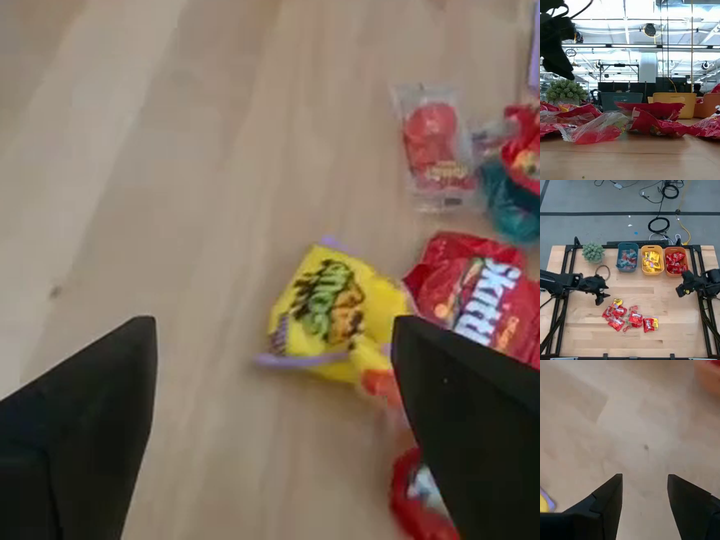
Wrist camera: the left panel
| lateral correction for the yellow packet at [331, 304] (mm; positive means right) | +25 |
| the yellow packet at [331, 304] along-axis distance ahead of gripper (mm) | 82 |
